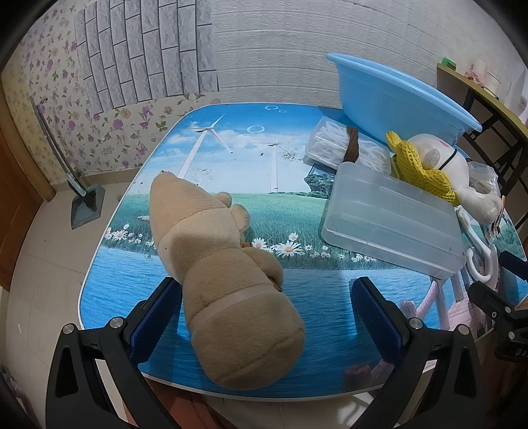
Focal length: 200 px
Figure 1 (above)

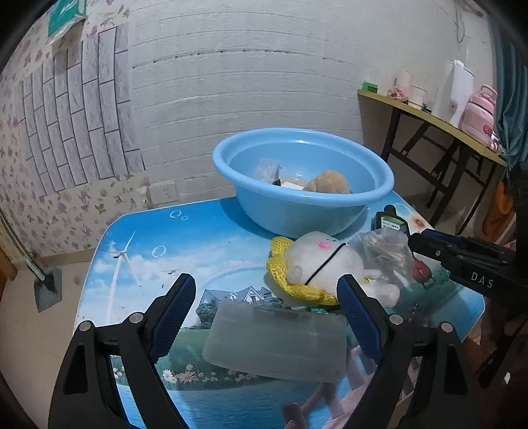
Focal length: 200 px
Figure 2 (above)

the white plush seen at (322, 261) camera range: 15.7 centimeters
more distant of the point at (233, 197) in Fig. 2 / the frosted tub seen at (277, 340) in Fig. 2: the point at (233, 197) in Fig. 2
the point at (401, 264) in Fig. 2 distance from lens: 17.4 centimeters
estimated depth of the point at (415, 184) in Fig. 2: 119.4 centimeters
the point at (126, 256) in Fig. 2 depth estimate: 22.8 centimeters
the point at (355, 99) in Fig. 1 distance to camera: 20.1 centimeters
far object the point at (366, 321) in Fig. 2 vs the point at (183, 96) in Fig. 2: the point at (183, 96) in Fig. 2
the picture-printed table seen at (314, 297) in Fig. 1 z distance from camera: 10.8 centimeters
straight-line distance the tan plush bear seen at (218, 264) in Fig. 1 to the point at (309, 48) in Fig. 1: 74.5 centimeters
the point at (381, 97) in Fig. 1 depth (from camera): 16.3 centimeters
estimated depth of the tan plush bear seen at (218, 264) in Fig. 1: 7.5 centimeters
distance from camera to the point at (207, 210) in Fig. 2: 31.0 centimeters
